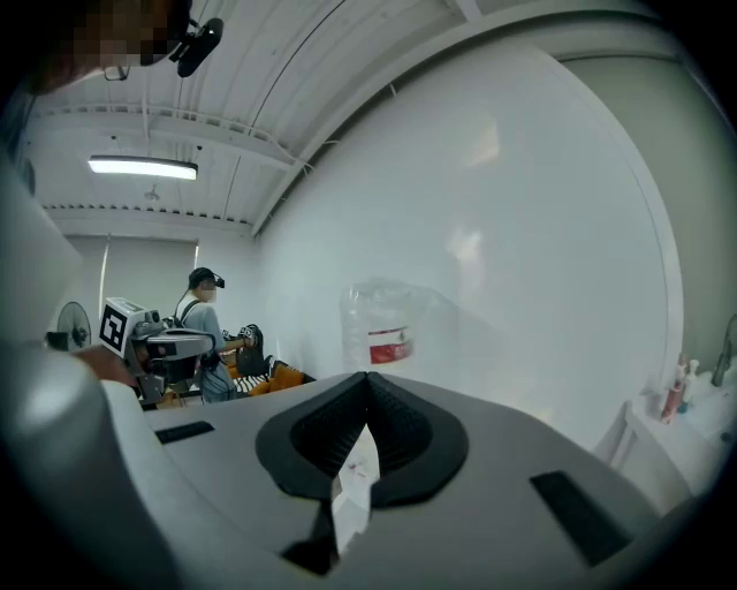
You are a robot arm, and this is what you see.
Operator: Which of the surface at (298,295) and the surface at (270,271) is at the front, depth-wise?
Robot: The surface at (298,295) is in front.
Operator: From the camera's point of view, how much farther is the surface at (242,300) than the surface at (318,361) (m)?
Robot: I'd say 0.99 m.
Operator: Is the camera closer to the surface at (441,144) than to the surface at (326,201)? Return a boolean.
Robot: true
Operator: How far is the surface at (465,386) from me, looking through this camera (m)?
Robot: Approximately 0.55 m.
